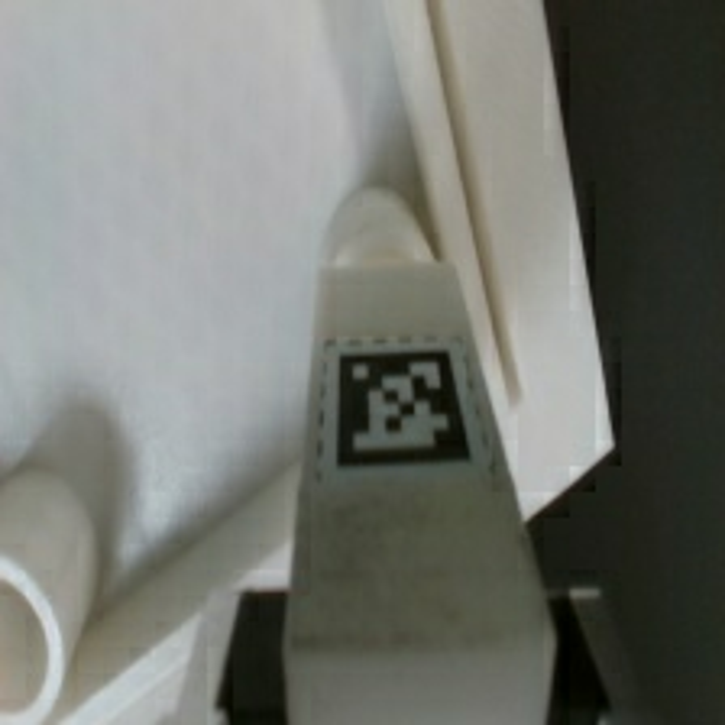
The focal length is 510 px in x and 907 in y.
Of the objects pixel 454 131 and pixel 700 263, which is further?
pixel 700 263

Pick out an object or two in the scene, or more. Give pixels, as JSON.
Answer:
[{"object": "leg", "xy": [402, 454]}]

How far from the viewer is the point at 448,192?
0.120m

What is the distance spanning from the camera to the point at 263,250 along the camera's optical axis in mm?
146

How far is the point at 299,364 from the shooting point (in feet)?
0.504

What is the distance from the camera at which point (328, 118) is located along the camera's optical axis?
0.140 meters

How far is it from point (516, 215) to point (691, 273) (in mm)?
76

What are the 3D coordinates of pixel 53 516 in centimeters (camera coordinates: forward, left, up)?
(14.8, 9.1, -2.6)

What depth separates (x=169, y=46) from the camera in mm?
134

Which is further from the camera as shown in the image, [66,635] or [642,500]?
[642,500]

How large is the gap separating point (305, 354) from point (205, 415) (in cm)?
3.2

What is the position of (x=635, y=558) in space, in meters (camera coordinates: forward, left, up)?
(0.180, -0.094, -0.040)

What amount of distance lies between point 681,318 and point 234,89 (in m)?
0.142

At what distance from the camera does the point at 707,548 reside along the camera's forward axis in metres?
0.181

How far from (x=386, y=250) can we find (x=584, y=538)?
0.102 metres

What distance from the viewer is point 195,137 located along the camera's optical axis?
5.45 inches

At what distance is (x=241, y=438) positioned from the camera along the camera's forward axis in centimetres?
15.7

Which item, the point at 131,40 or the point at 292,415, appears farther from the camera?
the point at 292,415
